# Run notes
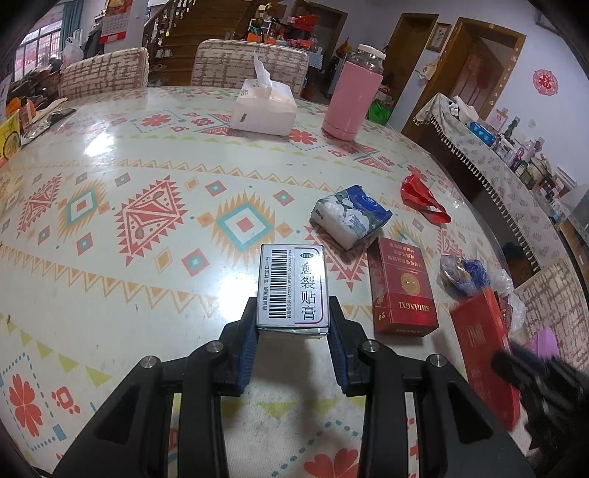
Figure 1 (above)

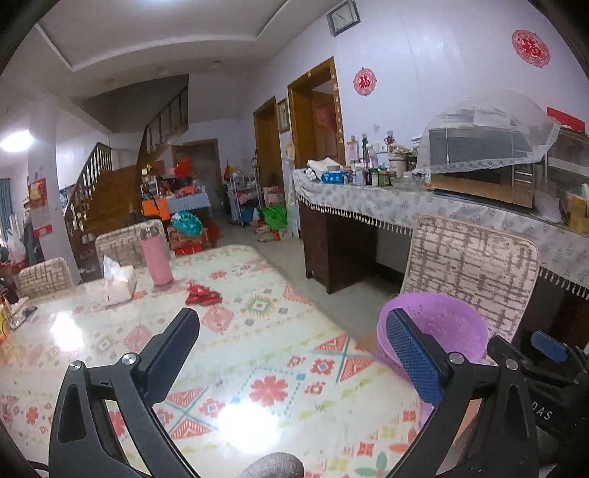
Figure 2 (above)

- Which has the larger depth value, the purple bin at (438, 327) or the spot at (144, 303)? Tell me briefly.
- Probably the spot at (144, 303).
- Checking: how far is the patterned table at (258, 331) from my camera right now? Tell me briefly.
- Roughly 39cm from the viewpoint.
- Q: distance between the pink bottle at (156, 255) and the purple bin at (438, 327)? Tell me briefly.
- About 74cm apart.
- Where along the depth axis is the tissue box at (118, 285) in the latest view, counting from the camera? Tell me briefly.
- I'd say 48cm.
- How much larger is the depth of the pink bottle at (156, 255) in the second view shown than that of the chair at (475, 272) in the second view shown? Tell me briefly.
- My estimate is 11cm.
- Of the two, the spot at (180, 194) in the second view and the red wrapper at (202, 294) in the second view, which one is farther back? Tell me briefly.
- It's the spot at (180, 194) in the second view.
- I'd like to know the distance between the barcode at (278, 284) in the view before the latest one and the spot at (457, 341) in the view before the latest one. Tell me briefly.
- 21cm or so.
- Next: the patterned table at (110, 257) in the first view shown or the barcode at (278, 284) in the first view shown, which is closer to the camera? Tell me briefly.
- The barcode is the nearer one.
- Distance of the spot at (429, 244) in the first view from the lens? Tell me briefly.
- Roughly 26cm.
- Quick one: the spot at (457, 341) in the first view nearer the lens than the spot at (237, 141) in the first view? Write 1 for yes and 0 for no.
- 1
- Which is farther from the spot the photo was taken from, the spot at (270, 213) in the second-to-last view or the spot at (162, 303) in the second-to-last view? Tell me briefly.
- The spot at (270, 213) in the second-to-last view, it's more distant.
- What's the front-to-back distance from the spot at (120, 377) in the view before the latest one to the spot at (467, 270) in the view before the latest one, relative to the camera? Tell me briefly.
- My estimate is 11cm.
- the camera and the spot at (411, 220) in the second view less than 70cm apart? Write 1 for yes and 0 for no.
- 0
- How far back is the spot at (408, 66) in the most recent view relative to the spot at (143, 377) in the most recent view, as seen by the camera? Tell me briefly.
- The spot at (408, 66) in the most recent view is farther by 105cm.
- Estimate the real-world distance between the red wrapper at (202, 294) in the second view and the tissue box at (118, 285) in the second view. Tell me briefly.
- That's roughly 27cm.
